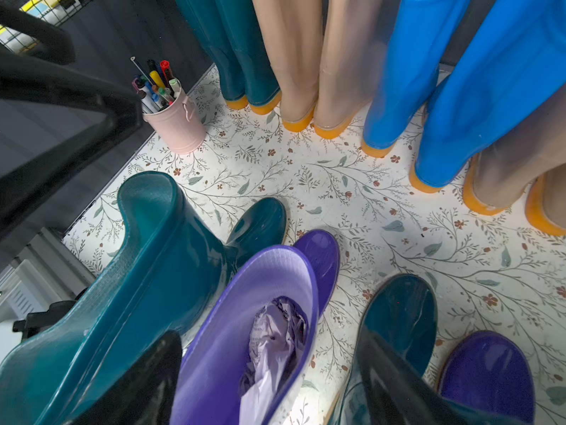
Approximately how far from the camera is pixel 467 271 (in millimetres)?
365

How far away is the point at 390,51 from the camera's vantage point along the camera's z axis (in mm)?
276

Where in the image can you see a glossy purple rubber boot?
(216, 353)

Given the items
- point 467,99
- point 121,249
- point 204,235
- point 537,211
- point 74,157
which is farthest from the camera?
point 537,211

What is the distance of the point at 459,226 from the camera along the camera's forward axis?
391mm

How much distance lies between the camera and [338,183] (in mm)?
446

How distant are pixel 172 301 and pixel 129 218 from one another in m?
0.07

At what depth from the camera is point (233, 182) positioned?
476 millimetres

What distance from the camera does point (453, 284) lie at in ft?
1.18

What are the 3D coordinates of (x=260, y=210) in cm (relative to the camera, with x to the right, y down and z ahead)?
(-3.9, -0.4, 39.8)

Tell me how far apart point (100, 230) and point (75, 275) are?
3.51 inches

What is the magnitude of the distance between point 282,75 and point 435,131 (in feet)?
0.80

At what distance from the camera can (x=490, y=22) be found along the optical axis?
27.6 centimetres

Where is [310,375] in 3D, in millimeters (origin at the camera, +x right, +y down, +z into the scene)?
(37, 212, 338)

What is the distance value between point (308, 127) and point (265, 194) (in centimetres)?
16.7

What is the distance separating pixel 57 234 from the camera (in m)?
0.48

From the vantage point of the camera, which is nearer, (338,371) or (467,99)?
(467,99)

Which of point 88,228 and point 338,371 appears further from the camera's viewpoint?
point 88,228
